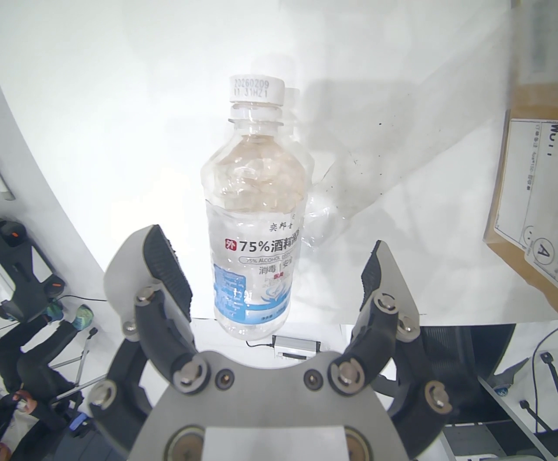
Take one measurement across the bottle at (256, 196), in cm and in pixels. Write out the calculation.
Actual size: about 15.6 cm
Opposite edges: (245, 75), (269, 334)
Apparent size = sqrt((269 - 245)^2 + (334 - 75)^2) = 260 px
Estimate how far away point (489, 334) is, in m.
0.562
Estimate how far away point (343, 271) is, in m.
0.192
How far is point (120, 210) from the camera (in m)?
0.207
